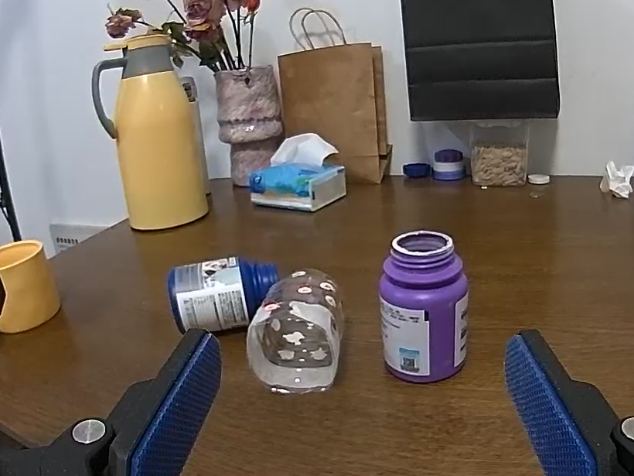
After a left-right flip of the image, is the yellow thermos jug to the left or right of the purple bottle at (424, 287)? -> right
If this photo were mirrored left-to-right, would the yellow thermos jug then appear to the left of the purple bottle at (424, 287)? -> no
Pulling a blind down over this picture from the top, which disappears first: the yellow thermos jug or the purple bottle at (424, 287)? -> the yellow thermos jug
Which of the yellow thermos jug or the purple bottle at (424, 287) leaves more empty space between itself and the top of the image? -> the purple bottle
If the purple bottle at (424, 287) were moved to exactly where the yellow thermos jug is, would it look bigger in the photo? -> no
